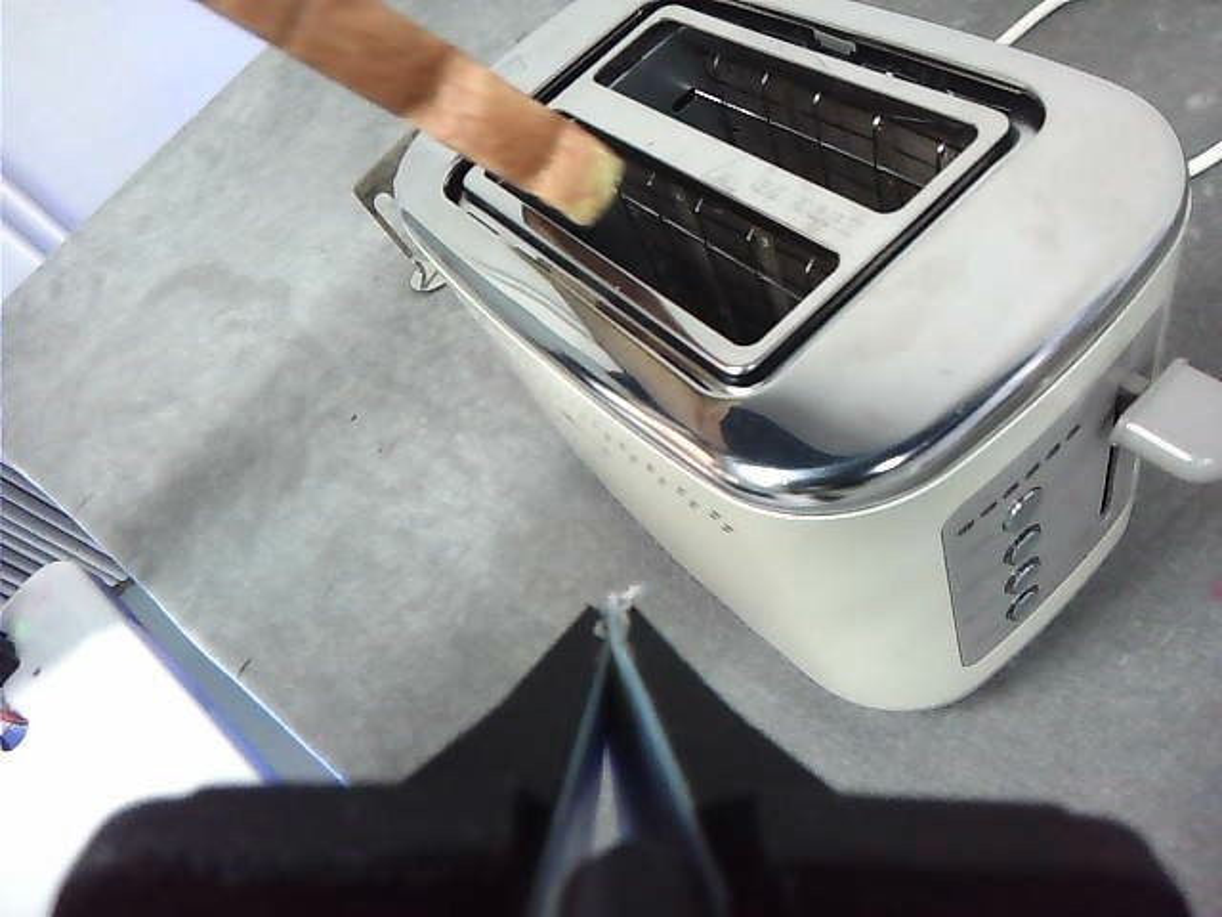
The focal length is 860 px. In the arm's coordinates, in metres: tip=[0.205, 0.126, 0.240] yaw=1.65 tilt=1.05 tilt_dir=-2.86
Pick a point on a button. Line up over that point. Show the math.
Button: pixel (1173, 419)
Where the gripper would land: (833, 900)
Error right in the image ≈ 0.117 m
Error up in the image ≈ 0.081 m
Image right, in the arm's axes = (cos(yaw), sin(yaw)) = (cos(1.65), sin(1.65)) = (-0.079, 0.997)
Image up, in the arm's axes = (-sin(yaw), cos(yaw)) = (-0.997, -0.079)
Move = error right * image right + error up * image up = 0.117 * (-0.079, 0.997) + 0.081 * (-0.997, -0.079) = (-0.090, 0.110) m
Goal = tip + move = (0.205, 0.126) + (-0.090, 0.110) = (0.115, 0.236) m
Distance to move = sqrt((-0.090)^2 + 0.110^2) = 0.142 m
Already lined up (within 0.02 m)? 0.142 >= 0.02, so no
